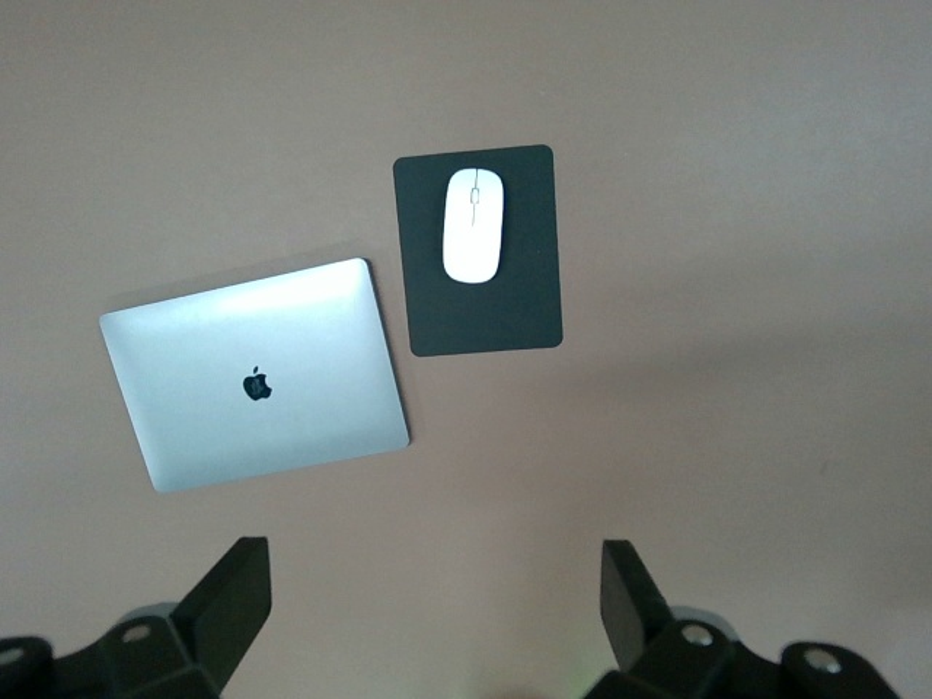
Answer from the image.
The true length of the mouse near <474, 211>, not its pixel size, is 11 centimetres.
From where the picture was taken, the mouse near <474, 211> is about 56 centimetres away.
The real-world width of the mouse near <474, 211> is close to 6 centimetres.
